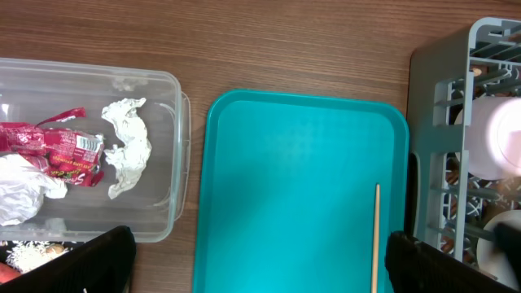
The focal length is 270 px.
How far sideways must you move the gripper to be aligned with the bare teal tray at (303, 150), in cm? Around 6.3 cm right.
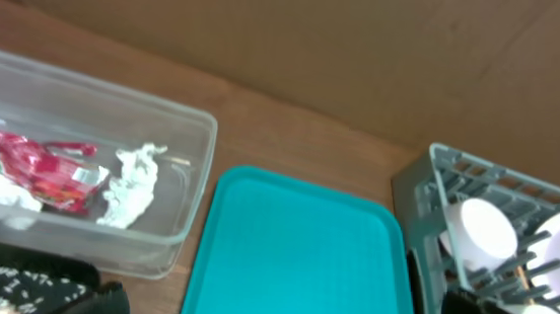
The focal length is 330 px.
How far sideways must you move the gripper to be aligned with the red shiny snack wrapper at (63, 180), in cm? Around 26.6 cm left.
